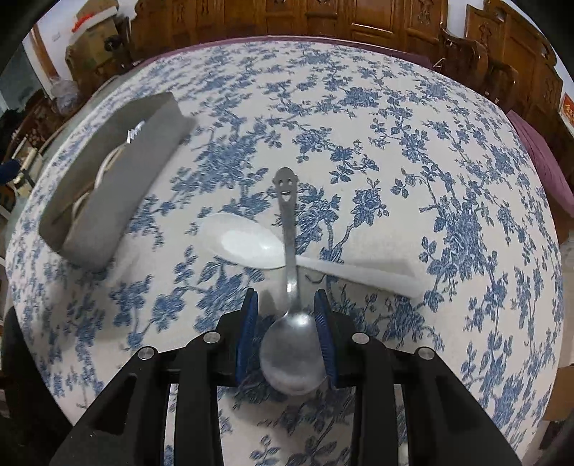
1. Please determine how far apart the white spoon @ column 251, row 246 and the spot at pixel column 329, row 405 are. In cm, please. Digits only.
11.9
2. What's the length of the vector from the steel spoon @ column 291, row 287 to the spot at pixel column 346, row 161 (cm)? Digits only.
12.1
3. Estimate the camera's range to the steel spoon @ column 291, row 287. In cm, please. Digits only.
14.2
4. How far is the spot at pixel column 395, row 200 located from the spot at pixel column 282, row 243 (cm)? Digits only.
10.0
